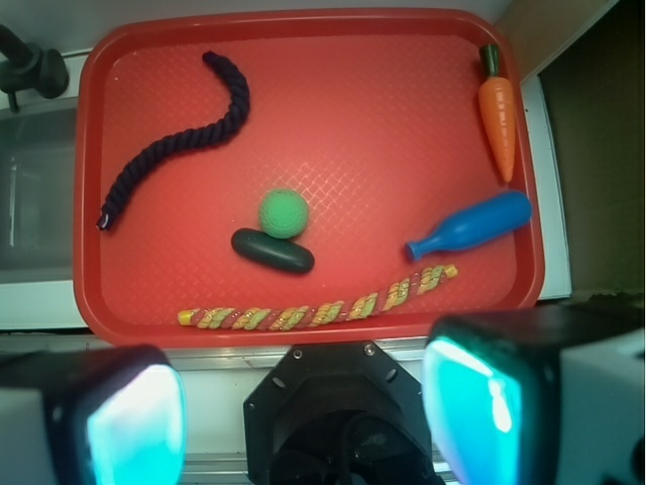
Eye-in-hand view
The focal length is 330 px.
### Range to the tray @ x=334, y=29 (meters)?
0.308

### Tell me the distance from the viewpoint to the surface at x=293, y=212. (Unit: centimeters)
26.1

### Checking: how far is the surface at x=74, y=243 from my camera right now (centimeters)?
27.3

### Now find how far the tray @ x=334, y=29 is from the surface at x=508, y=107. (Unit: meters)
0.178

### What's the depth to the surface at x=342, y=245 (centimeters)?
29.4

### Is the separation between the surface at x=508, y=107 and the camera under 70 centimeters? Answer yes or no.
yes

